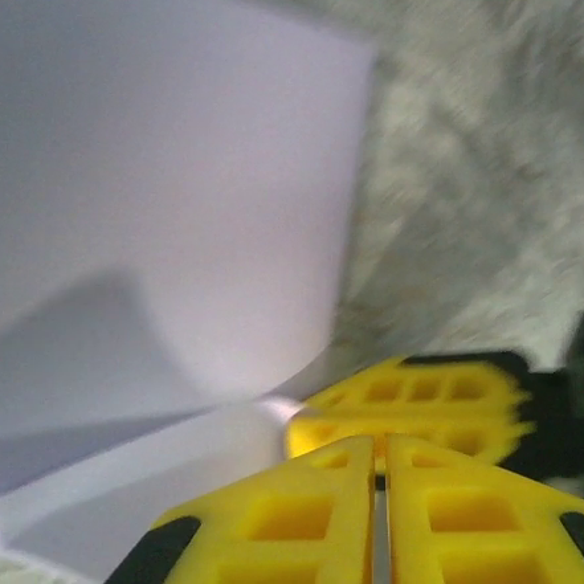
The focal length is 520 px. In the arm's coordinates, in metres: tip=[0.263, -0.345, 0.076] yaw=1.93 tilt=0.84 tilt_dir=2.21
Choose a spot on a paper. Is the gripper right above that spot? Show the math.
Paper: pixel (139, 187)
Going straight down, the gripper lands at: (211, 369)
Gap right in the picture ≈ -0.013 m
Gap up in the picture ≈ 0.047 m
Picture right, in the arm's axes = (cos(yaw), sin(yaw)) = (cos(1.93), sin(1.93)) = (-0.352, 0.936)
Picture up, in the arm's axes = (-sin(yaw), cos(yaw)) = (-0.936, -0.352)
Move = gap right * picture right + gap up * picture up = -0.013 * (-0.352, 0.936) + 0.047 * (-0.936, -0.352) = (-0.039, -0.029) m
Goal = tip + move = (0.263, -0.345) + (-0.039, -0.029) = (0.224, -0.374) m
Length of the move = sqrt((-0.039)^2 + (-0.029)^2) = 0.049 m
Lined up (within 0.02 m)? 0.049 >= 0.02, so no
